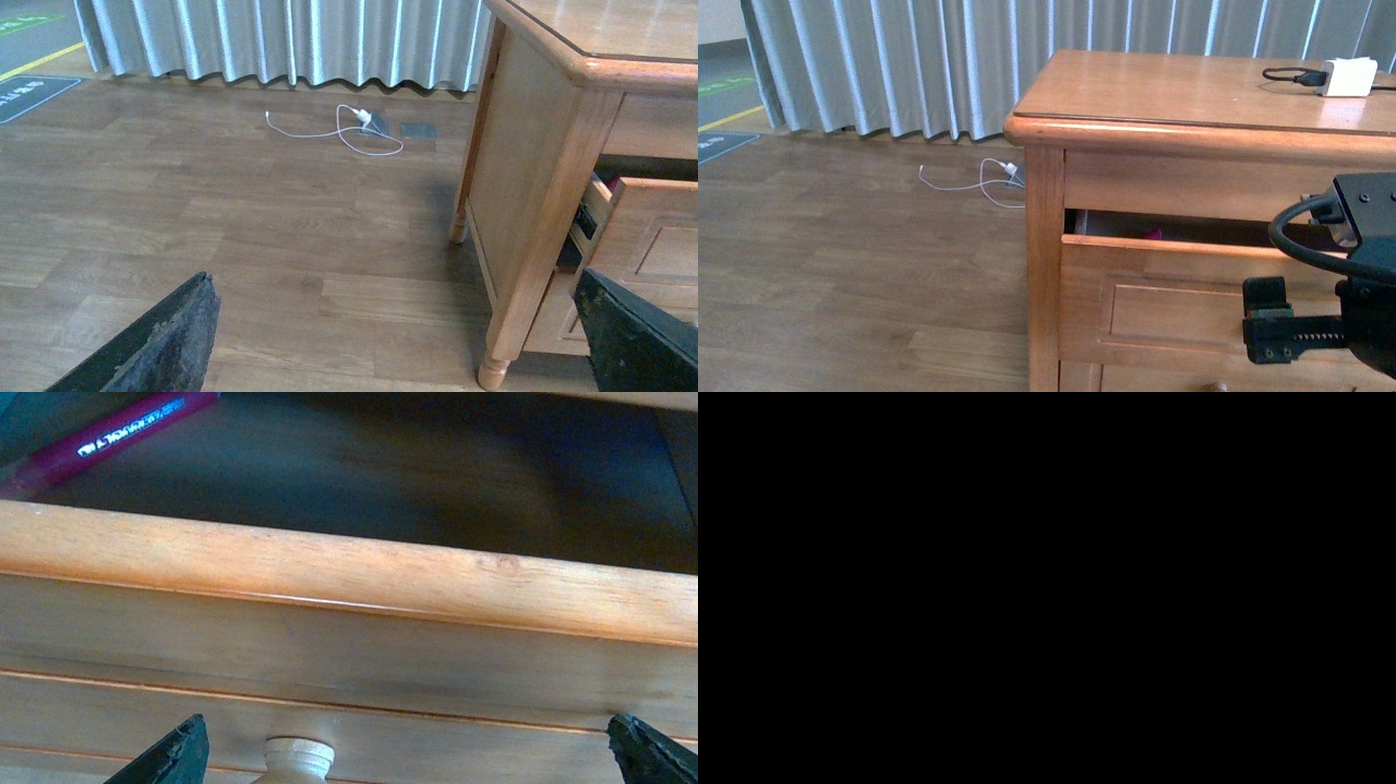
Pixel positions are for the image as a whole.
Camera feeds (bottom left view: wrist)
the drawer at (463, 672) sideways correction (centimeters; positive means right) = 0.9
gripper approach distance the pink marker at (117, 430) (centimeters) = 15.7
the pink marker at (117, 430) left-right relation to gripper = left
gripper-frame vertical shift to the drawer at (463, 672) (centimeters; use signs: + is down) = -2.1
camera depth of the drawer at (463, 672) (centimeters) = 8.2
